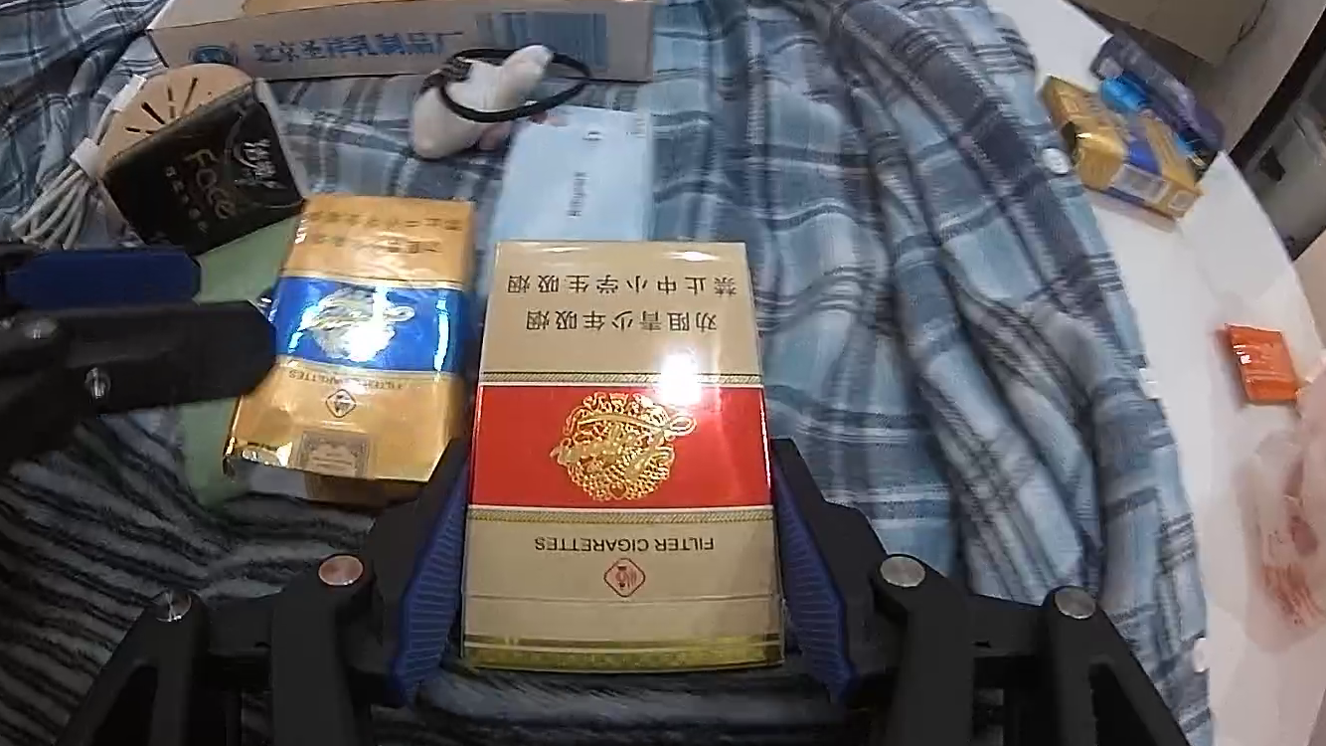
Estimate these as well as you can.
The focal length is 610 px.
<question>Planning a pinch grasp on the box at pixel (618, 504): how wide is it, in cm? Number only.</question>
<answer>5.5</answer>
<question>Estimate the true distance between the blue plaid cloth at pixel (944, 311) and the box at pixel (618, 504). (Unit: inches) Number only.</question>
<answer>4.5</answer>
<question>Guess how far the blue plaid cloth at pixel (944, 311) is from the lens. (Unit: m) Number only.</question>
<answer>0.159</answer>
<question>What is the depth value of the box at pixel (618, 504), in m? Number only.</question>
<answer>0.104</answer>
